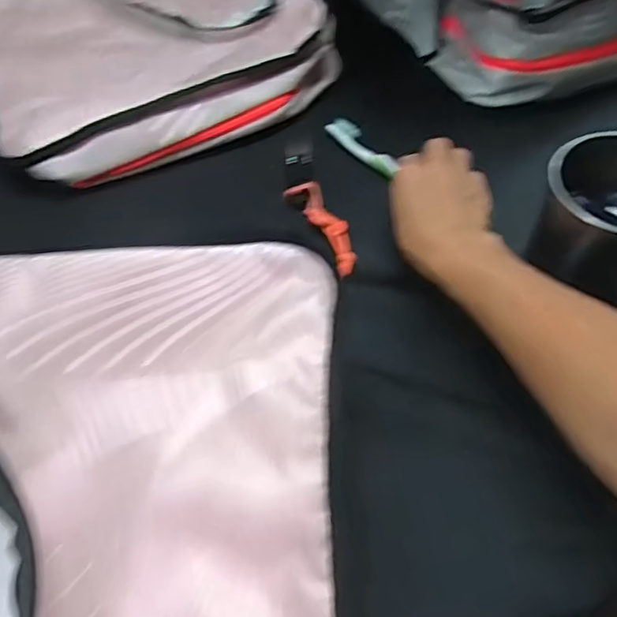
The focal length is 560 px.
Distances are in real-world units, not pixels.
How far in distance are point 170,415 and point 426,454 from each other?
0.17 metres

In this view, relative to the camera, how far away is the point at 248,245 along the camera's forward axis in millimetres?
365

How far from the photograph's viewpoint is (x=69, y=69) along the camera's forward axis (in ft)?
1.96

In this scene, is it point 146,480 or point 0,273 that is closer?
point 146,480

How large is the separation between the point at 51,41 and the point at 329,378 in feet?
1.85

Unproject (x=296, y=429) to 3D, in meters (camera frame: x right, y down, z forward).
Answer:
(-0.007, 0.065, 0.301)

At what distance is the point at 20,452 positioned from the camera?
13.93 inches

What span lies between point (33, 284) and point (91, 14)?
432mm

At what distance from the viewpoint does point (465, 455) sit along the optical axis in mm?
375

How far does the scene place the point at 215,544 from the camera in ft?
0.97

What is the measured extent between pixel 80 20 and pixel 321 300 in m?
0.54

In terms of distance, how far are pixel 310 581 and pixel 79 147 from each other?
0.41m

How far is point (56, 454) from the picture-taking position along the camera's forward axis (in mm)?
350

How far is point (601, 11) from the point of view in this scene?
522mm

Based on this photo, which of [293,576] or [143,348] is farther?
[143,348]

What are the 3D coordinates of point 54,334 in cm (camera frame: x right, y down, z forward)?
(-17.0, 1.7, 37.6)

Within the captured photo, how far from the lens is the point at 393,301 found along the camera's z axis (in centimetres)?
44.2

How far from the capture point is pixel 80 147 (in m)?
0.50

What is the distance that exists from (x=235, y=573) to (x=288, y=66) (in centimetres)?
46.0

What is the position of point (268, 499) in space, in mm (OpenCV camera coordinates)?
(-21, 99, 290)

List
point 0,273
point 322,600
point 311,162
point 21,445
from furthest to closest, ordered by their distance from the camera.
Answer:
point 311,162 → point 0,273 → point 21,445 → point 322,600

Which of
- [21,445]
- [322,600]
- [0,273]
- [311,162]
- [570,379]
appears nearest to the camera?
[322,600]

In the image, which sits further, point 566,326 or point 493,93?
point 493,93
